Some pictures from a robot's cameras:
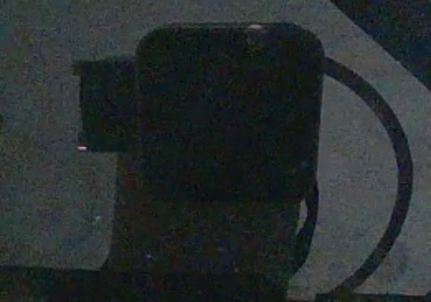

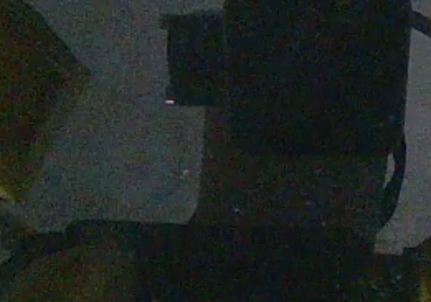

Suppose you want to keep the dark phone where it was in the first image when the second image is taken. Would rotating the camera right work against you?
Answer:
No
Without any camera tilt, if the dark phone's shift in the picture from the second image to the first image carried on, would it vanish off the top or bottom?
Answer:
Bottom
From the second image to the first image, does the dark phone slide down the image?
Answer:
Yes
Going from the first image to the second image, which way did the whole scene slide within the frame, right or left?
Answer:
Right
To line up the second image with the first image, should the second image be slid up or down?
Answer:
Down
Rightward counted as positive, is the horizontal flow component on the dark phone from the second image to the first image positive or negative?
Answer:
Negative
